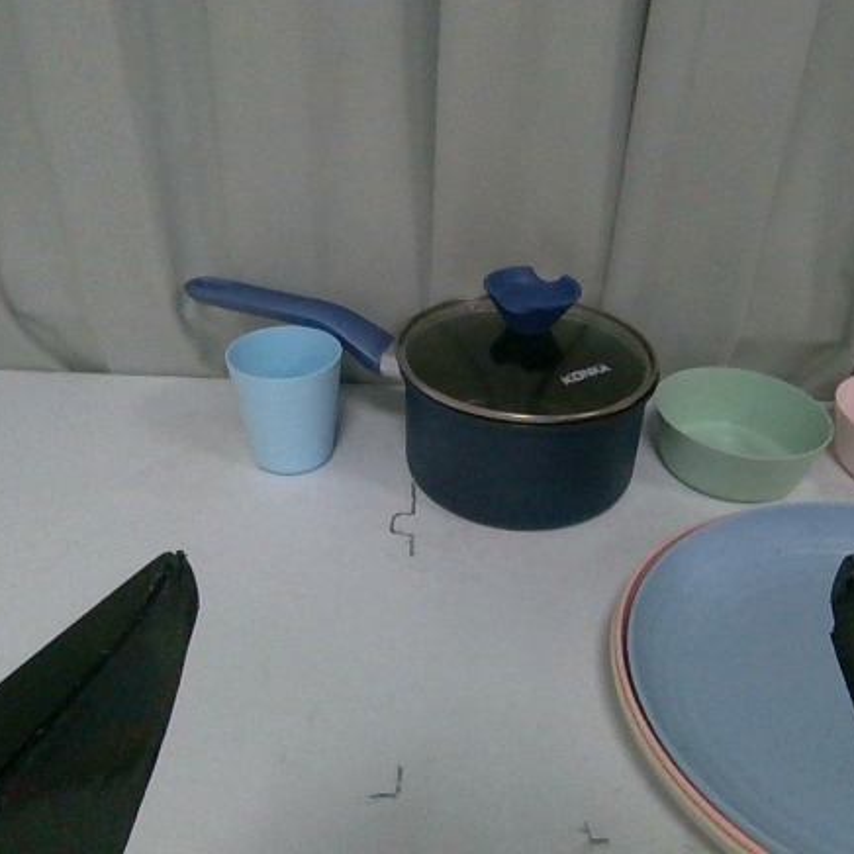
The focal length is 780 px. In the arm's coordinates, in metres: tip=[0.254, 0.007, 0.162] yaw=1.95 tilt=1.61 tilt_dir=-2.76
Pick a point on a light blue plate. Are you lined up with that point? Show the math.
Light blue plate: at (737, 682)
Where the gripper would land, going straight down: below the picture
Offset right in the picture ≈ 0.157 m
Offset up in the picture ≈ 0.196 m
Picture right, in the arm's axes = (cos(yaw), sin(yaw)) = (cos(1.95), sin(1.95)) = (-0.370, 0.929)
Picture up, in the arm's axes = (-sin(yaw), cos(yaw)) = (-0.929, -0.370)
Move = offset right × picture right + offset up × picture up = 0.157 × (-0.370, 0.929) + 0.196 × (-0.929, -0.370) = (-0.240, 0.073) m
Target = tip + move = (0.254, 0.007) + (-0.240, 0.073) = (0.014, 0.080) m
Distance to move = √((-0.240)² + 0.073²) = 0.251 m
Lined up (within 0.02 m)? 0.251 ≥ 0.02, so no
